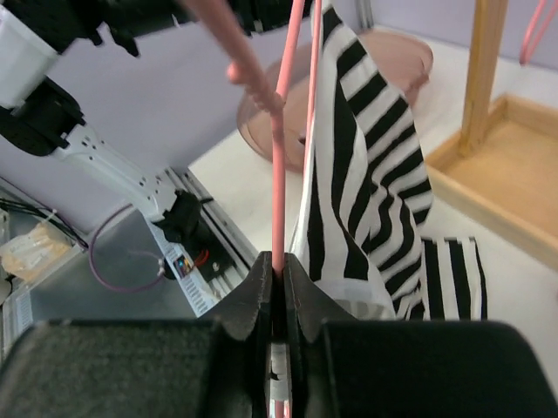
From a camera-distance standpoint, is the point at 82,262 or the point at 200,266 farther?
the point at 82,262

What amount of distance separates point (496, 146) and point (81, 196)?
93.4cm

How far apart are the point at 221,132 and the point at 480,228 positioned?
27.81 inches

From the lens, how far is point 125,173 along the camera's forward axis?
55.4 cm

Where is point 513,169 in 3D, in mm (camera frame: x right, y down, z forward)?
(408, -77, 596)

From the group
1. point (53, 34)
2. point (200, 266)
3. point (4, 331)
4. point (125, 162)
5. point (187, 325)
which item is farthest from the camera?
point (4, 331)

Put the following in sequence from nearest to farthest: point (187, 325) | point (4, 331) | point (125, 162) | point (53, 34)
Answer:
point (187, 325) → point (53, 34) → point (125, 162) → point (4, 331)

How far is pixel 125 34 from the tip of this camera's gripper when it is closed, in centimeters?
27.3

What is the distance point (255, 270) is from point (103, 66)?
0.787 metres

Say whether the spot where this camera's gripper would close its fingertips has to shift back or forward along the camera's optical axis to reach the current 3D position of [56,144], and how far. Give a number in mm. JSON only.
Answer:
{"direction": "forward", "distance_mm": 330}

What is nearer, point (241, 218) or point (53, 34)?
point (53, 34)

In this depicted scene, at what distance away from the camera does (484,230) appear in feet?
1.824

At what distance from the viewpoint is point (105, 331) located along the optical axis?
33mm

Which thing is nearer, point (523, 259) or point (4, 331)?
point (523, 259)

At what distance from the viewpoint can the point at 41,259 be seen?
0.853m

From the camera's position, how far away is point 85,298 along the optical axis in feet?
2.534

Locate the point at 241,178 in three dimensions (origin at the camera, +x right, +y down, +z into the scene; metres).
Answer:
(-0.100, -0.084, 0.826)

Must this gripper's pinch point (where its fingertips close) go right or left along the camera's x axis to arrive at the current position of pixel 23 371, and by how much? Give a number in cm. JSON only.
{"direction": "left", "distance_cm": 2.2}

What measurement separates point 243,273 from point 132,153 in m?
0.456

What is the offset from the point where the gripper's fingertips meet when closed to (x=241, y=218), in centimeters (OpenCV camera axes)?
(-8.7, -0.8, 60.1)

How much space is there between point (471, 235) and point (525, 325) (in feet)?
0.501

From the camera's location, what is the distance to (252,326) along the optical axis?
2.74 inches

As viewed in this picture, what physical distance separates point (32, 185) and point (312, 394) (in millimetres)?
932

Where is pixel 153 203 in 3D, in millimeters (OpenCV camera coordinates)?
(-226, -16, 594)

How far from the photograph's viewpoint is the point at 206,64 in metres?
0.846

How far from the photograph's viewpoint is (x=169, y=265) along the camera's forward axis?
0.737 meters

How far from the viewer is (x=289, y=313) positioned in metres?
0.081
